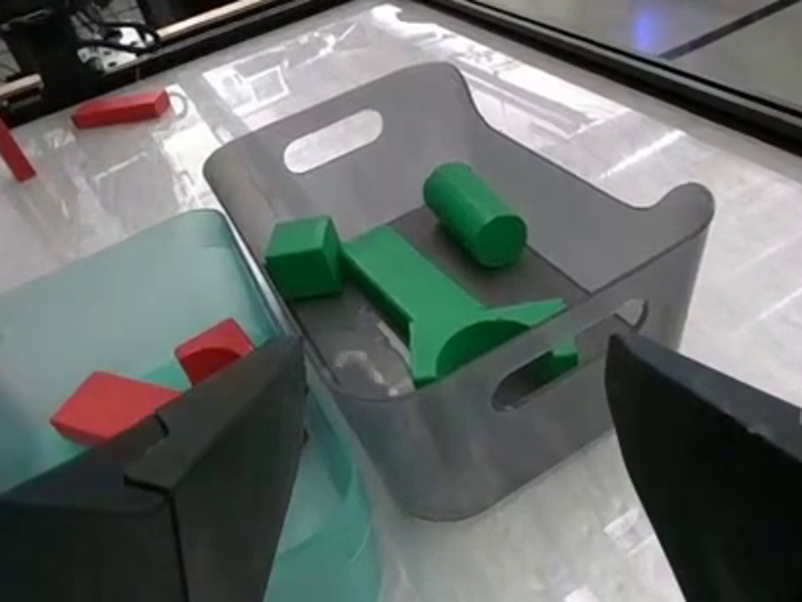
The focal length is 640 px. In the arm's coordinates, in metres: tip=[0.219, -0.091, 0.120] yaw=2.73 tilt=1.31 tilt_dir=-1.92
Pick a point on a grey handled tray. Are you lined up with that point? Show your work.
Grey handled tray: pixel (465, 436)
Where the gripper would land, going straight down: below the image
Offset right in the image ~ -0.009 m
Offset up in the image ~ 0.044 m
Image right, in the arm's axes = (cos(yaw), sin(yaw)) = (cos(2.73), sin(2.73)) = (-0.916, 0.400)
Image up, in the arm's axes = (-sin(yaw), cos(yaw)) = (-0.400, -0.916)
Move = offset right * image right + offset up * image up = -0.009 * (-0.916, 0.400) + 0.044 * (-0.400, -0.916) = (-0.009, -0.044) m
Target = tip + move = (0.219, -0.091) + (-0.009, -0.044) = (0.210, -0.135) m
Length of the move = sqrt((-0.009)**2 + (-0.044)**2) = 0.045 m
Lined up (within 0.02 m)? 0.045 >= 0.02, so no
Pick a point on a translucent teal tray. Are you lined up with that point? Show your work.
Translucent teal tray: pixel (102, 316)
Where the gripper would land, going straight down: below the image
Offset right in the image ~ -0.171 m
Offset up in the image ~ 0.139 m
Image right, in the arm's axes = (cos(yaw), sin(yaw)) = (cos(2.73), sin(2.73)) = (-0.916, 0.400)
Image up, in the arm's axes = (-sin(yaw), cos(yaw)) = (-0.400, -0.916)
Move = offset right * image right + offset up * image up = -0.171 * (-0.916, 0.400) + 0.139 * (-0.400, -0.916) = (0.101, -0.196) m
Target = tip + move = (0.219, -0.091) + (0.101, -0.196) = (0.320, -0.287) m
Length of the move = sqrt(0.101**2 + (-0.196)**2) = 0.220 m
Lined up (within 0.02 m)? 0.220 >= 0.02, so no
